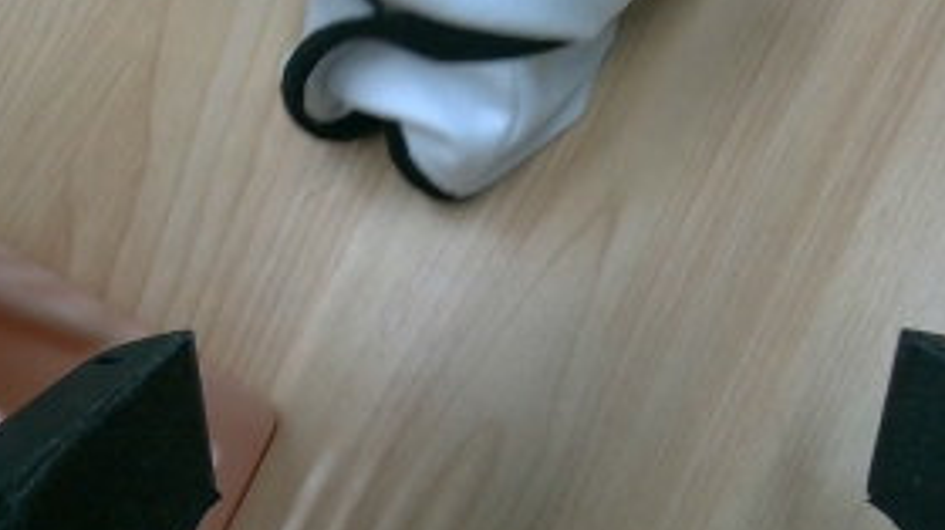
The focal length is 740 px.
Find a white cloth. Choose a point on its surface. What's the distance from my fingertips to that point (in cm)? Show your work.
Where the fingertips would meet: pixel (542, 406), depth ~ 11.4 cm
White cloth: pixel (447, 59), depth ~ 12.9 cm
Forward = object depth - fingertip depth = 12.9 - 11.4 = 1.5 cm
Right of the fingertips ~ -1.5 cm
Down from the fingertips ~ -6.0 cm
Distance = sqrt(forward**2 + right**2 + down**2) = sqrt(1.5**2 + (-1.5)**2 + (-6.0)**2) = 6.4 cm
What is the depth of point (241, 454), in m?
0.145
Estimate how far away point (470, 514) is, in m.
0.141
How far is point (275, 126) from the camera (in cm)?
17.2
